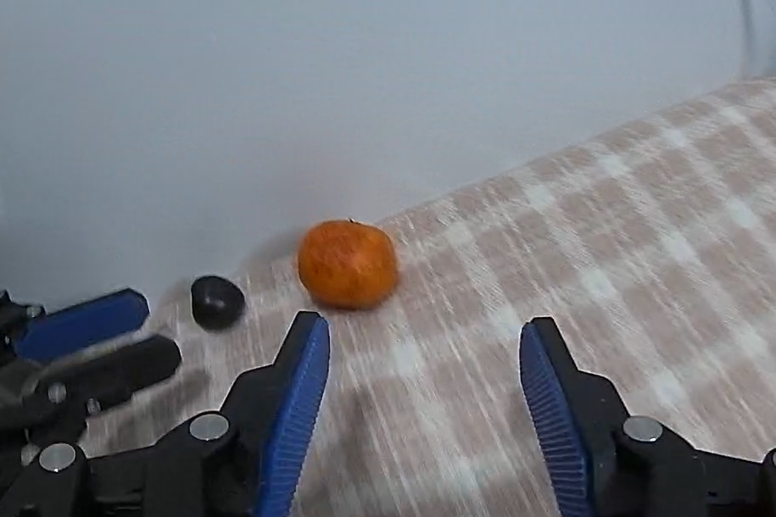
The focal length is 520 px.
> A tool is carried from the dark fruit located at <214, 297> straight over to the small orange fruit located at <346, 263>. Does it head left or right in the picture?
Right.
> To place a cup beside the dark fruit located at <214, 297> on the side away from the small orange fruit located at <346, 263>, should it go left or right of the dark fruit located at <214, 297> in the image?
Left.
